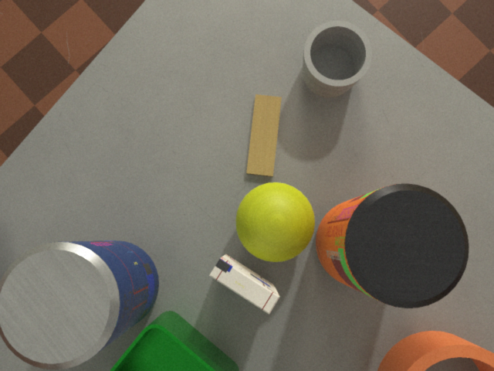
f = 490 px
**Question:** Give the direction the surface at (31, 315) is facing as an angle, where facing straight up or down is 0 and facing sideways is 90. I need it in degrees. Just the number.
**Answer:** 0

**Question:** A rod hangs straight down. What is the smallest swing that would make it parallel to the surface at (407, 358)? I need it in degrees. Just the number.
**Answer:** 0

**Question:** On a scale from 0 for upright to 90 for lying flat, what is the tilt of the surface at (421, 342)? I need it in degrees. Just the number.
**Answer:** 0

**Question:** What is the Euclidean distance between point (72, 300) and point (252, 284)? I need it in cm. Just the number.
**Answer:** 10

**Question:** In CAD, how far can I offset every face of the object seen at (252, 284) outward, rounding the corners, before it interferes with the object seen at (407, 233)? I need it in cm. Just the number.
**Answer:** 4

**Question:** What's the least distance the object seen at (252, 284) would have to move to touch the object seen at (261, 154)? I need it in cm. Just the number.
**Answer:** 6

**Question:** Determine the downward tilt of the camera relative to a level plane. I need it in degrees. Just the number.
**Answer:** 84

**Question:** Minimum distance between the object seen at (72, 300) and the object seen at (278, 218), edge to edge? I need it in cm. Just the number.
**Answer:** 7

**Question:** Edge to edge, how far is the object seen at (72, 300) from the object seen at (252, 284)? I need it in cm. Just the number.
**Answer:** 4

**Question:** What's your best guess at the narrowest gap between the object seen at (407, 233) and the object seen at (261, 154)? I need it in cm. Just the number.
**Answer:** 5

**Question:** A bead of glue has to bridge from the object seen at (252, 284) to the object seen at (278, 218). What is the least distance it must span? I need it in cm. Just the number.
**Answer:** 1

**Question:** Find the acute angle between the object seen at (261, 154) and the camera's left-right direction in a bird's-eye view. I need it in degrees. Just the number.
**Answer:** 83

